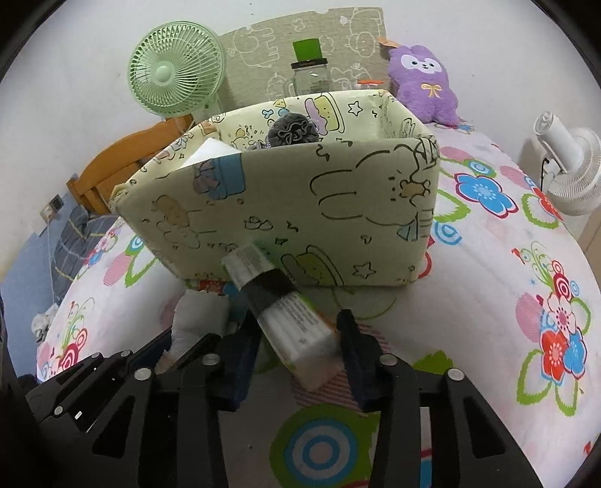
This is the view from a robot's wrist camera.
<question>Does the purple plush @ (x=425, y=83) appear closer to the camera than the grey scrunchy ball @ (x=293, y=128) in this picture? Format: JSON</question>
<answer>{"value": false}</answer>
<question>I'd like to know the distance between the spot at pixel (x=148, y=272) and the purple plush @ (x=425, y=83). Report lengths in inches. Format: JSON</question>
<answer>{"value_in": 21.3}</answer>
<question>how much deeper in the frame is the spot at pixel (x=197, y=92) than the spot at pixel (x=289, y=451)
Report lengths in inches. Format: JSON</question>
<answer>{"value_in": 9.2}</answer>
<question>I want to know how far the spot at pixel (x=352, y=430) is from the camera. Report lengths in inches. Format: JSON</question>
<answer>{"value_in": 3.6}</answer>
<question>Where along the depth axis is the spot at pixel (x=287, y=238), counting from the camera? Report lengths in inches. Format: JSON</question>
<answer>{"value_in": 4.7}</answer>
<question>distance camera the spot at pixel (x=285, y=410)
Report lengths in inches. Format: JSON</question>
<answer>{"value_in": 4.1}</answer>
